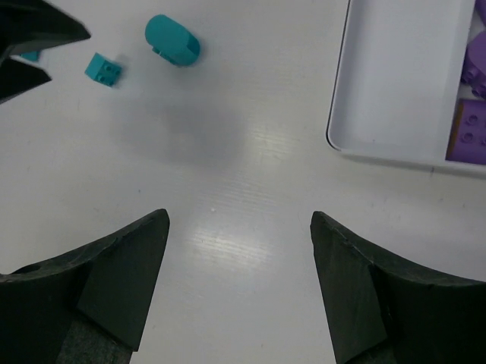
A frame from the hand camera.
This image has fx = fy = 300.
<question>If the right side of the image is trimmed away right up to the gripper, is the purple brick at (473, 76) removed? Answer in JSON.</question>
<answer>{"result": "yes"}</answer>
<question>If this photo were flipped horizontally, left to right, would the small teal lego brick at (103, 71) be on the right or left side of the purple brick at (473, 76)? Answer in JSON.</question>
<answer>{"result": "right"}</answer>
